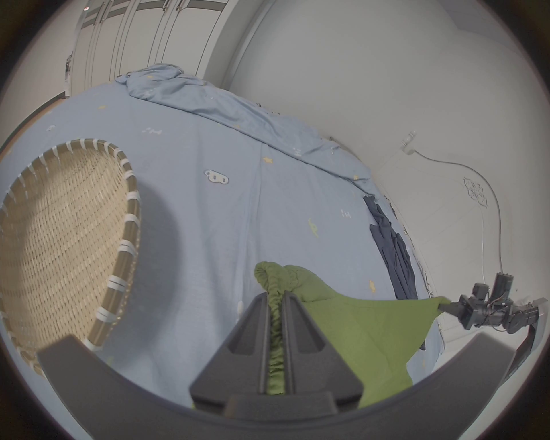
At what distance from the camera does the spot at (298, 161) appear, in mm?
That's 525 millimetres.
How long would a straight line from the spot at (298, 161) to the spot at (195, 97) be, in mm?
Somewhere around 453 millimetres.
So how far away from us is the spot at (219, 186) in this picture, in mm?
It's about 268 millimetres away.
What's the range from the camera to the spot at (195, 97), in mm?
About 397 millimetres.
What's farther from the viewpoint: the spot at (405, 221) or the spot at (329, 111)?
The spot at (329, 111), it's more distant.
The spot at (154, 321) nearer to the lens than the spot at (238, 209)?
Yes.
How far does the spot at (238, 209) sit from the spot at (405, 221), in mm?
I get 1131 millimetres.
